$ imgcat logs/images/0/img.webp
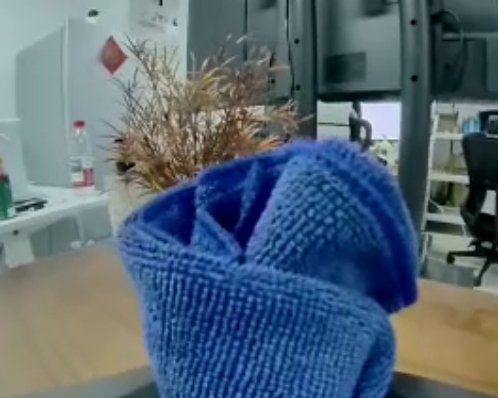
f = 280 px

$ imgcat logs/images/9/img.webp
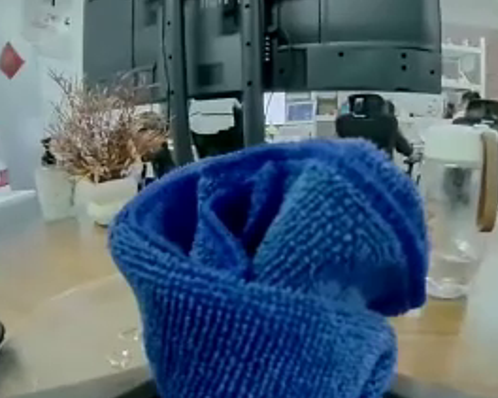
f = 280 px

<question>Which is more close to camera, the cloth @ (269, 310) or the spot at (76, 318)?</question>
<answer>cloth @ (269, 310)</answer>
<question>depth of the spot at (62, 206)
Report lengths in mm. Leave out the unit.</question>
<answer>559</answer>
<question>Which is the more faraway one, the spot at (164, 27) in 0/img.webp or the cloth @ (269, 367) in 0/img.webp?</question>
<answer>spot at (164, 27) in 0/img.webp</answer>
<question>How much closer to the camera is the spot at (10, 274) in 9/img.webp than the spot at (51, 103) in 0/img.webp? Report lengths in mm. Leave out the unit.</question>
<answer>870</answer>
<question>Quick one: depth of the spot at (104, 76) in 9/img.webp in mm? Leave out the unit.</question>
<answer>961</answer>
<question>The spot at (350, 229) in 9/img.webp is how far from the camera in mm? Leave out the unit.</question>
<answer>59</answer>
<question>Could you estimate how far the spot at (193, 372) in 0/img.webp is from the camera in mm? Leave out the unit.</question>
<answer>58</answer>
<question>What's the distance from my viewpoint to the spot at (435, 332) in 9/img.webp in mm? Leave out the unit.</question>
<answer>189</answer>
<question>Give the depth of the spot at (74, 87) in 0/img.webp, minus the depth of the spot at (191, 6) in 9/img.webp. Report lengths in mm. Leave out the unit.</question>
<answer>448</answer>
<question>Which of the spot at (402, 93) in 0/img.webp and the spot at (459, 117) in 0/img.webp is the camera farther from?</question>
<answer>spot at (459, 117) in 0/img.webp</answer>
